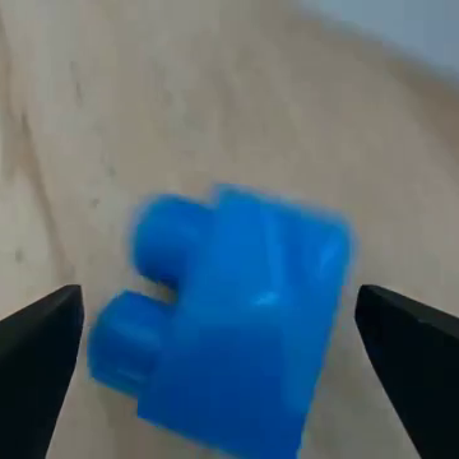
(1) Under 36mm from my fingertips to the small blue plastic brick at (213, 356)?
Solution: Yes
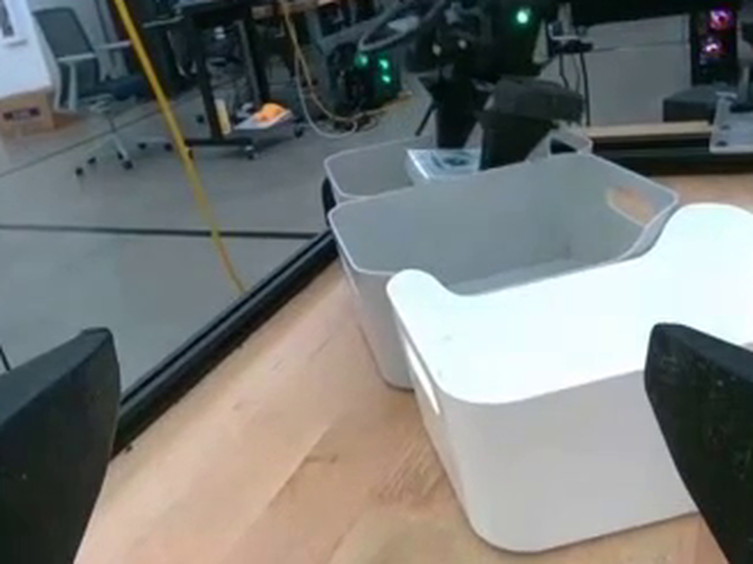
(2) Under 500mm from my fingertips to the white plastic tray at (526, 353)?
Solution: Yes
